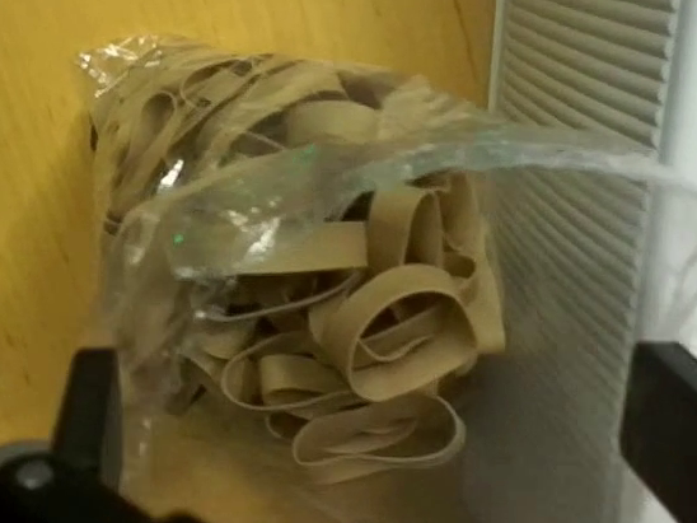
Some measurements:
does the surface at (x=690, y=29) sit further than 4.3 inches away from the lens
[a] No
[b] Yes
b
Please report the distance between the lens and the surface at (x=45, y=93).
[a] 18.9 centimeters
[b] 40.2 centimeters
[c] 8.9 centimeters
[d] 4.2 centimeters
b
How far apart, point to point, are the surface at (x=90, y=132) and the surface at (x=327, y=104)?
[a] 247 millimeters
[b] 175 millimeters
b
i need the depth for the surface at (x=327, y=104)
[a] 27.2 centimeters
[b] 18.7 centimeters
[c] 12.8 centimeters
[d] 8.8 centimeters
a
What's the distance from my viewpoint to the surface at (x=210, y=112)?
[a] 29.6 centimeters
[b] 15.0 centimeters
a
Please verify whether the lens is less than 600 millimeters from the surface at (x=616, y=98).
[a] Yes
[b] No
a
